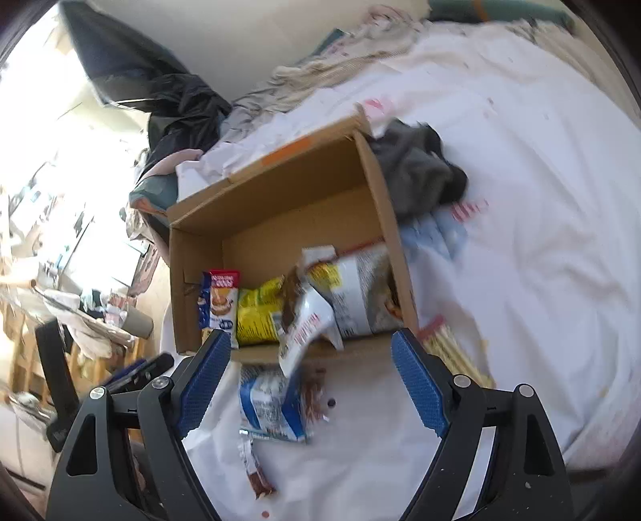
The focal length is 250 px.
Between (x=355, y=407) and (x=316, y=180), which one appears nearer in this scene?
(x=355, y=407)

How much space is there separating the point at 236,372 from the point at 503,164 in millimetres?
469

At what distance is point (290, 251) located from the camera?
1.083ft

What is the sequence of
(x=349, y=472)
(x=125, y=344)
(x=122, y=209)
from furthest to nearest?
(x=122, y=209) > (x=125, y=344) > (x=349, y=472)

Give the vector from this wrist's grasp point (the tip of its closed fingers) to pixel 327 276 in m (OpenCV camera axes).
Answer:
(0.015, -0.027, 0.104)

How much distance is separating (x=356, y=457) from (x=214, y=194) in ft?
1.481

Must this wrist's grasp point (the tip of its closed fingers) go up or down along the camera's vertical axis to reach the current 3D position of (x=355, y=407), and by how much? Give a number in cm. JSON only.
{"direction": "down", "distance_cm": 11.0}

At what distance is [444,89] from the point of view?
0.358 metres

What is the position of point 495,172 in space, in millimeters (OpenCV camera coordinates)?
(240, -123, 237)

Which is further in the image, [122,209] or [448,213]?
[122,209]

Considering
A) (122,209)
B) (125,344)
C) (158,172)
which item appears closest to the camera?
(158,172)

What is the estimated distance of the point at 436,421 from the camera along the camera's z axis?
0.061m

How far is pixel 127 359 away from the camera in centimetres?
123.3

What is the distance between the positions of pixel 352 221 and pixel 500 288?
0.619 ft

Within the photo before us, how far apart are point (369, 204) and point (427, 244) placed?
0.084 m

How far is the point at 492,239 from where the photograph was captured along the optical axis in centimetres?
22.0

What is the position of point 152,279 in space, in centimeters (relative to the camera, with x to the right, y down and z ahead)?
(-147.1, 12.3, 196.1)

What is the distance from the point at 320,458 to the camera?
205mm

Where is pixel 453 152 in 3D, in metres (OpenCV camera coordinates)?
(0.209, -0.166, 0.290)

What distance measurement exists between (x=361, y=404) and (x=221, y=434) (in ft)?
0.711

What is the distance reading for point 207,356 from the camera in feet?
0.296

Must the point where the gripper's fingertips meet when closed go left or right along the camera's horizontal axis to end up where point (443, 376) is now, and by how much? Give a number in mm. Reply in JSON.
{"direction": "right", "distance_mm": 46}

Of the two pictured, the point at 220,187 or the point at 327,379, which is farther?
the point at 220,187

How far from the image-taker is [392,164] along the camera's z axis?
0.279 meters

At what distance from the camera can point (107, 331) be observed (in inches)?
44.55

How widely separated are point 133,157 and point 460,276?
145.59 inches

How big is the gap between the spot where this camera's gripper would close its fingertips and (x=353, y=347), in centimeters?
8.5
